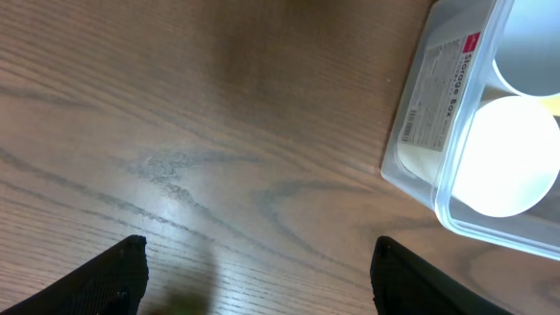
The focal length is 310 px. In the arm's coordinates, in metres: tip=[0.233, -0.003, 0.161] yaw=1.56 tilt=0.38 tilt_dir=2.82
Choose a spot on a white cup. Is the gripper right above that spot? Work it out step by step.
White cup: at (509, 165)
Going straight down, the gripper lands at: (232, 163)
Offset right in the picture ~ 0.174 m
Offset up in the picture ~ 0.011 m
Picture right, in the arm's axes = (cos(yaw), sin(yaw)) = (cos(1.56), sin(1.56)) = (0.011, 1.000)
Picture up, in the arm's axes = (-sin(yaw), cos(yaw)) = (-1.000, 0.011)
Move = offset right * picture right + offset up * picture up = 0.174 * (0.011, 1.000) + 0.011 * (-1.000, 0.011) = (-0.009, 0.174) m
Goal = tip + move = (0.233, -0.003) + (-0.009, 0.174) = (0.224, 0.171) m
Distance to move = sqrt((-0.009)**2 + 0.174**2) = 0.174 m
Lined up (within 0.02 m)? 0.174 >= 0.02, so no
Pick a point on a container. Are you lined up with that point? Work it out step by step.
Container: at (441, 102)
Going straight down, the gripper lands at: (232, 163)
Offset right in the picture ~ 0.142 m
Offset up in the picture ~ 0.052 m
Picture right, in the arm's axes = (cos(yaw), sin(yaw)) = (cos(1.56), sin(1.56)) = (0.011, 1.000)
Picture up, in the arm's axes = (-sin(yaw), cos(yaw)) = (-1.000, 0.011)
Move = offset right * picture right + offset up * picture up = 0.142 * (0.011, 1.000) + 0.052 * (-1.000, 0.011) = (-0.050, 0.143) m
Goal = tip + move = (0.233, -0.003) + (-0.050, 0.143) = (0.183, 0.140) m
Distance to move = sqrt((-0.050)**2 + 0.143**2) = 0.151 m
Lined up (within 0.02 m)? 0.151 >= 0.02, so no
